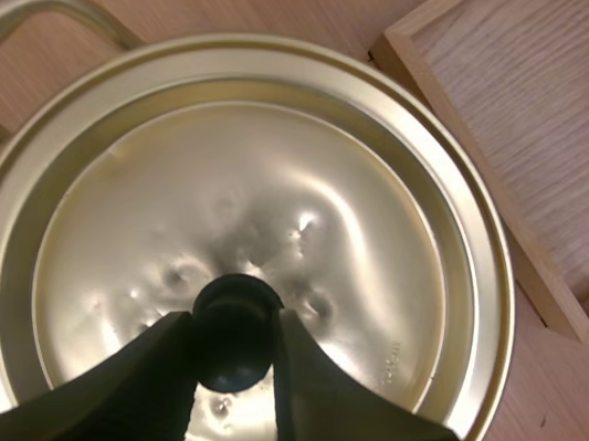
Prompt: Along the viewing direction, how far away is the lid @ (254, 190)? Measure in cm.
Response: The depth is 14.6 centimeters.

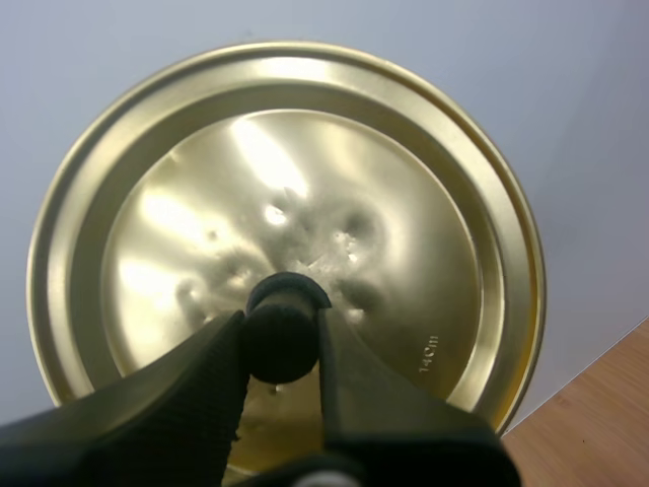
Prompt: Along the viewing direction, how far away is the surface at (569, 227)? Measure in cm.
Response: The depth is 38.5 centimeters.

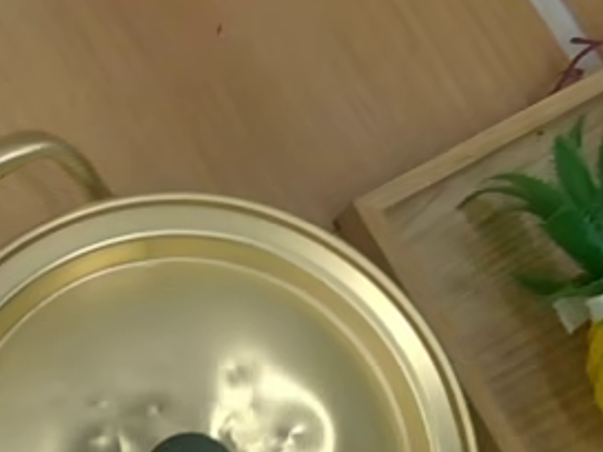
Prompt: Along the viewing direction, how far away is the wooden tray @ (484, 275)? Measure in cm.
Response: The depth is 34.1 centimeters.

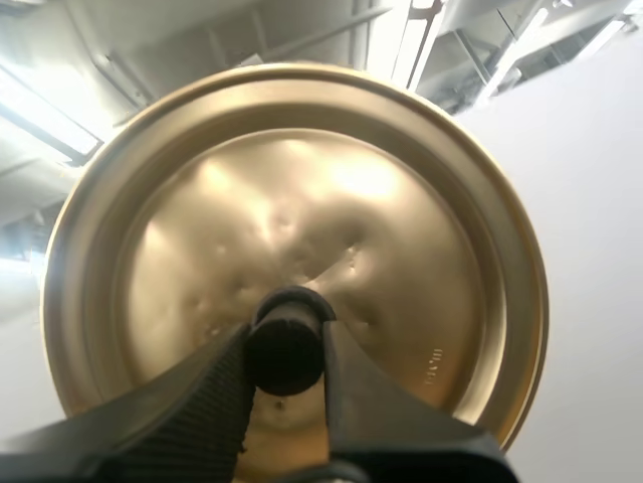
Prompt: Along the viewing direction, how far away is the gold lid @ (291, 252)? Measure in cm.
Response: The depth is 15.1 centimeters.

